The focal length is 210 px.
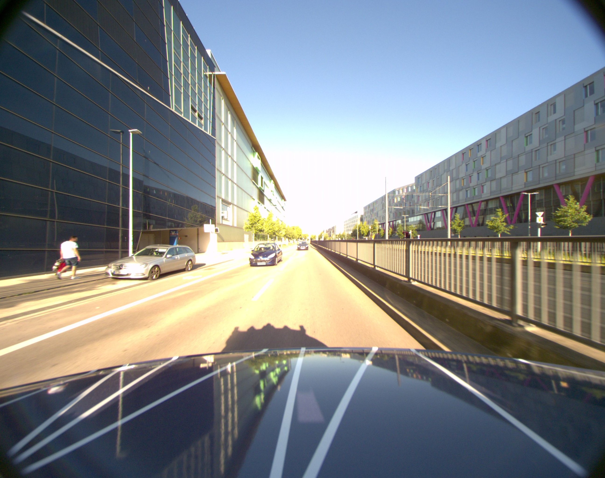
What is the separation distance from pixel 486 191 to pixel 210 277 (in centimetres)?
7028

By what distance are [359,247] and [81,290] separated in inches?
424

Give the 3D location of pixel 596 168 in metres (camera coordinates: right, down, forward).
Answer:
(46.27, -11.51, 33.56)

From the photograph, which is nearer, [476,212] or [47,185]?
[47,185]

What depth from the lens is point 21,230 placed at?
28.6ft

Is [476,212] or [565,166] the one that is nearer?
[565,166]

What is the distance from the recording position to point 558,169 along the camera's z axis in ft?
127

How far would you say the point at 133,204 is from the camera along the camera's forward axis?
14.3 meters

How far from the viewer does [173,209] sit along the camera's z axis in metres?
18.5

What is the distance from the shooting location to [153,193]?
636 inches

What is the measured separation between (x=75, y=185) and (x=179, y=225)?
888cm

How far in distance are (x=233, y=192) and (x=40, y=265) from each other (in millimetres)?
25838

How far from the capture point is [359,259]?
9464mm

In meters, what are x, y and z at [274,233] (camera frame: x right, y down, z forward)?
(-5.64, -1.54, 40.64)

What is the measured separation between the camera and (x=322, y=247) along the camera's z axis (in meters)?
28.8

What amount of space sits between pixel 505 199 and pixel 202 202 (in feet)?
211

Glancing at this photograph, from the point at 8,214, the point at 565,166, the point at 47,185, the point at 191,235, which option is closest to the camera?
the point at 8,214

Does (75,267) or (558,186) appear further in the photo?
(558,186)

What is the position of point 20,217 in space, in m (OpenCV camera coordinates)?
(-11.54, -0.96, 8.66)

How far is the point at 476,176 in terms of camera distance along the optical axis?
188 feet

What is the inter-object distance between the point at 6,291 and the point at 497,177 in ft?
241

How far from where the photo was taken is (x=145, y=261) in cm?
927

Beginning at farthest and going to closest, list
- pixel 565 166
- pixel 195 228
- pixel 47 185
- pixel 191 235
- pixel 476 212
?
1. pixel 476 212
2. pixel 565 166
3. pixel 191 235
4. pixel 195 228
5. pixel 47 185
